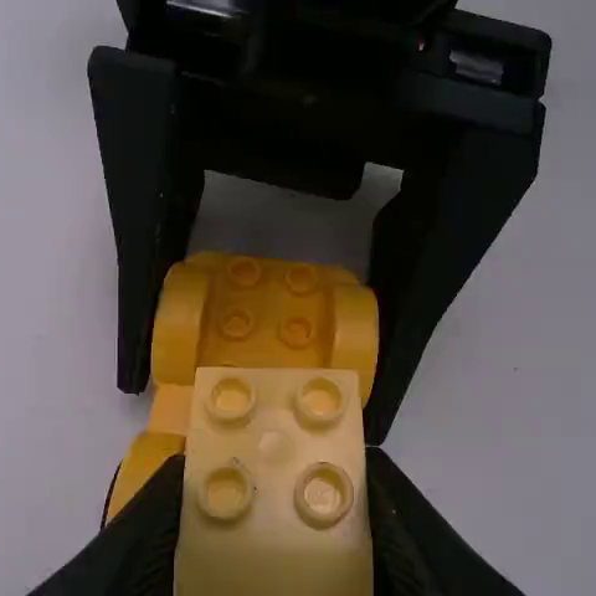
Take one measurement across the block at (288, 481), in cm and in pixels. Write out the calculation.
Actual span ≈ 3.1 cm
Endpoints: (184, 481), (365, 481)
Apparent span = 365 − 184 = 181 px
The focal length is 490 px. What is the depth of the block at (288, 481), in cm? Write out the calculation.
Distance from the camera = focal length × actual span / apparent span = 490 × 3.1 / 181 = 8.4 cm
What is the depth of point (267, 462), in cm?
8.4
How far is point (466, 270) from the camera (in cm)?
11.3
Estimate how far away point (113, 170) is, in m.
0.106
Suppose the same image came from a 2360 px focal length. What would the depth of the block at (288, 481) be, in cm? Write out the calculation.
Distance from the camera = focal length × actual span / apparent span = 2360 × 3.1 / 181 = 40.4 cm
